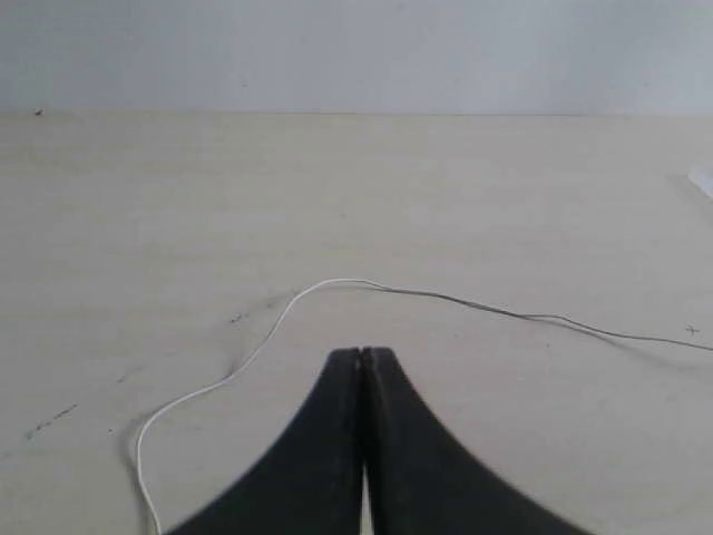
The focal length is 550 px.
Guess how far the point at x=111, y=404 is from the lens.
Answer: Approx. 31.0 centimetres.
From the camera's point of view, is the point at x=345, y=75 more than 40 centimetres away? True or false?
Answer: True.
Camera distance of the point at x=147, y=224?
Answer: Approx. 45.4 centimetres.
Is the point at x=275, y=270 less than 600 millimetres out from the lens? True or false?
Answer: True.
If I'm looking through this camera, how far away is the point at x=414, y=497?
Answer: Approx. 6.5 centimetres.
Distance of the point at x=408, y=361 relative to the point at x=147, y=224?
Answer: Approx. 24.8 centimetres.
